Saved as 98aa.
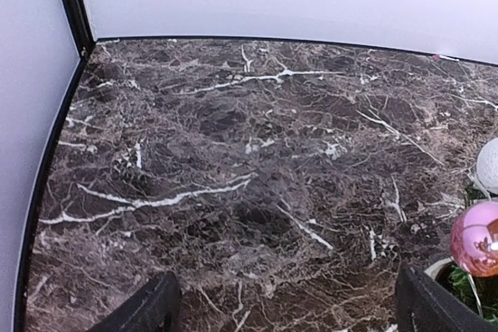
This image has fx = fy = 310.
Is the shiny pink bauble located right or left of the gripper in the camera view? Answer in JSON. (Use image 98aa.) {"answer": "right"}
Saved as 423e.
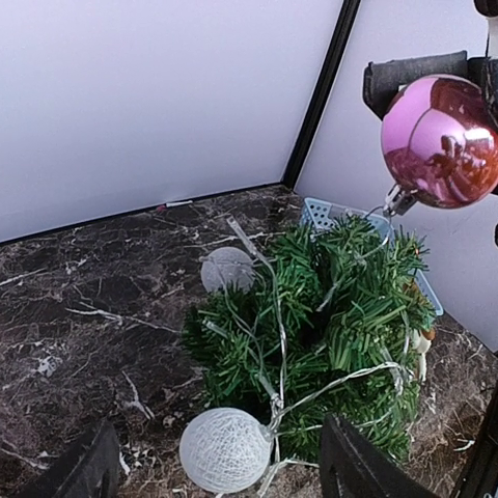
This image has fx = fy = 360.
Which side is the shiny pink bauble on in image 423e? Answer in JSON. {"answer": "right"}
